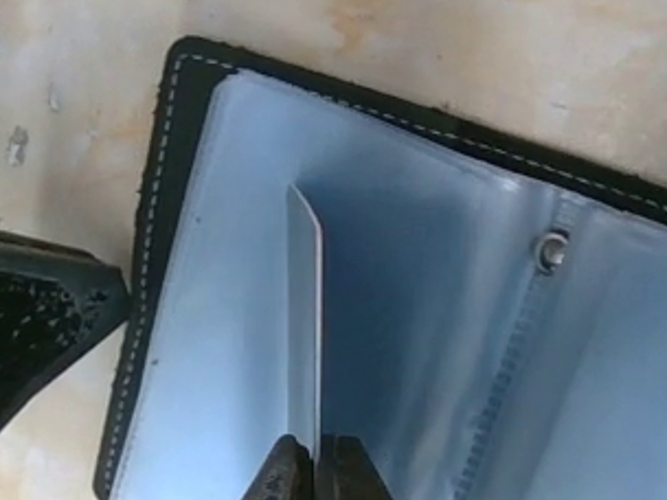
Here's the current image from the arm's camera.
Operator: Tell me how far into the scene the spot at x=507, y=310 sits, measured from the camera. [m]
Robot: 0.163 m.
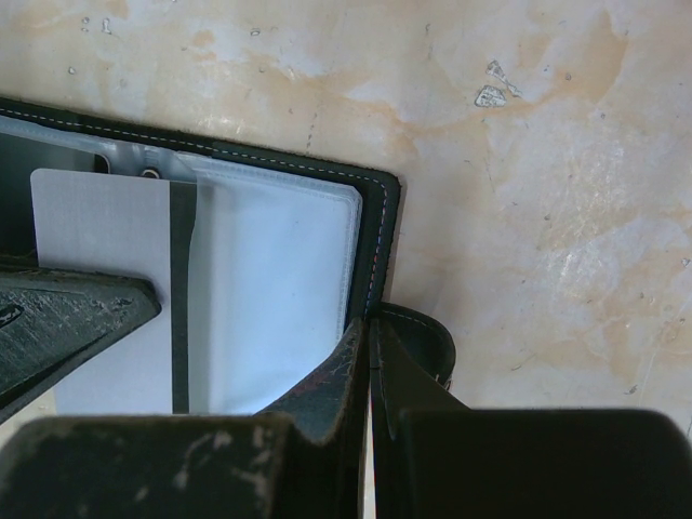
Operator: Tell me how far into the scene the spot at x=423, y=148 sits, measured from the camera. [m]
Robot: 0.132 m.
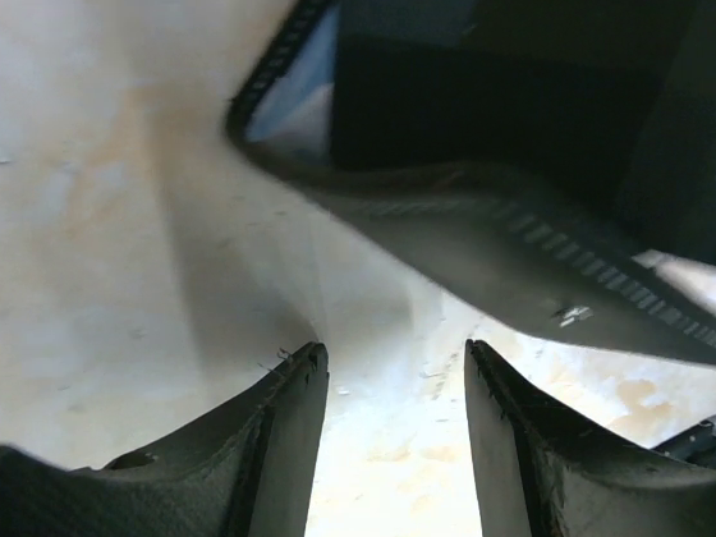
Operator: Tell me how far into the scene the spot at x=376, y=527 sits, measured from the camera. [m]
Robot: 0.187 m.
